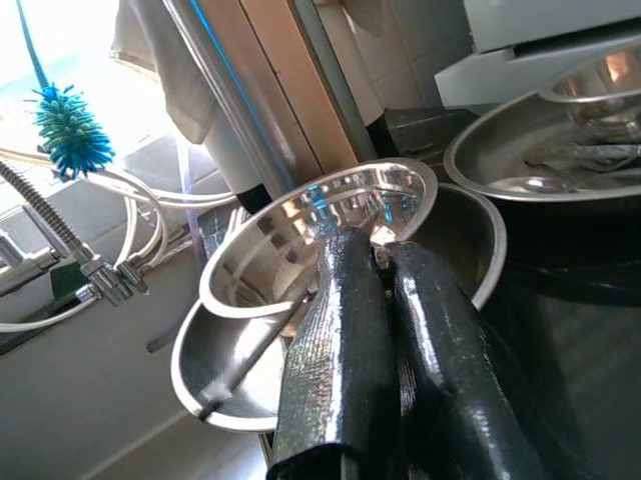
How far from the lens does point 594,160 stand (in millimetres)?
231

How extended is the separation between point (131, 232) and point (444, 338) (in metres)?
0.540

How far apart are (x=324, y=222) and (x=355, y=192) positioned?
0.029 meters

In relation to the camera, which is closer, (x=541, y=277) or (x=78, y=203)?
(x=541, y=277)

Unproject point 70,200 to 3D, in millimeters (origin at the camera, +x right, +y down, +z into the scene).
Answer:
(-330, -45, 529)

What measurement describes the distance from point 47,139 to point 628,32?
0.535m

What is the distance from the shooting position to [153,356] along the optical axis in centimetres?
56.4

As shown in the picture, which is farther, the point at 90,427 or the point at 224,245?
the point at 90,427

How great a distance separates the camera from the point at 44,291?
1.765 feet

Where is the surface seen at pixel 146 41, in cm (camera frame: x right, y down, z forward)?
(-17.4, -19.4, 40.1)

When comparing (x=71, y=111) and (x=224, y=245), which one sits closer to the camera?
(x=224, y=245)

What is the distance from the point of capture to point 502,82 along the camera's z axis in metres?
0.481

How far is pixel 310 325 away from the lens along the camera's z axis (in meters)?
0.065

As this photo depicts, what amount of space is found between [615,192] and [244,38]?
0.274 m

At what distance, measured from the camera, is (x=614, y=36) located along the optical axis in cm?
35.5

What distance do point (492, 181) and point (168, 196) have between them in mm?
373

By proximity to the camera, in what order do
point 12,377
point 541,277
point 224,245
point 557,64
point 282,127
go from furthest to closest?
point 12,377 → point 557,64 → point 282,127 → point 224,245 → point 541,277

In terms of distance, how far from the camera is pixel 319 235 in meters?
0.264

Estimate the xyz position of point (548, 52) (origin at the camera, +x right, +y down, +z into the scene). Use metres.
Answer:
(0.241, -0.191, 0.417)

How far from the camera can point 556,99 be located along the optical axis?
246mm

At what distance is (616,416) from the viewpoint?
12.8cm

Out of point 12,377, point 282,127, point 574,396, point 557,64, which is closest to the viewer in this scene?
point 574,396

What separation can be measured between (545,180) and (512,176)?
0.028 meters
